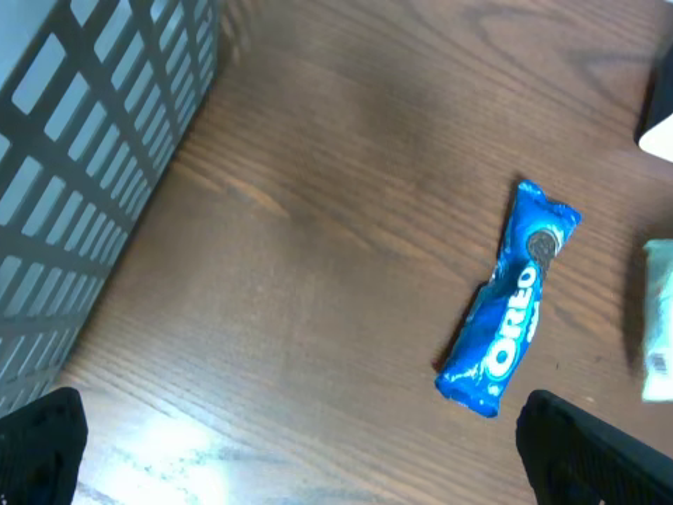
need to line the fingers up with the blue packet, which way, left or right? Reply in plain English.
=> With respect to the fingers, the blue packet is located on the right.
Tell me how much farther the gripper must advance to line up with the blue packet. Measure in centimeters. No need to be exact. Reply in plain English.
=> Depth-wise, along the approach, the blue packet lies in front of the fingers by 22 centimetres.
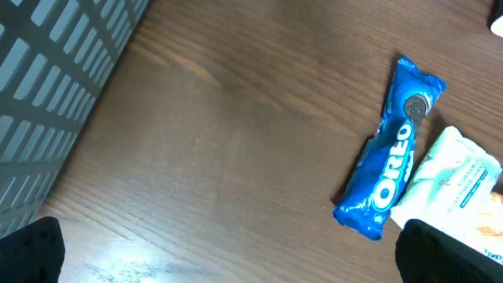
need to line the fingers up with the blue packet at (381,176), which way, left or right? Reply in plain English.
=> With respect to the fingers, the blue packet is located on the right.
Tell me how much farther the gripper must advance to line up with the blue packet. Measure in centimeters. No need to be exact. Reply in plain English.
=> Depth-wise, along the approach, the blue packet lies in front of the fingers by 21 centimetres.
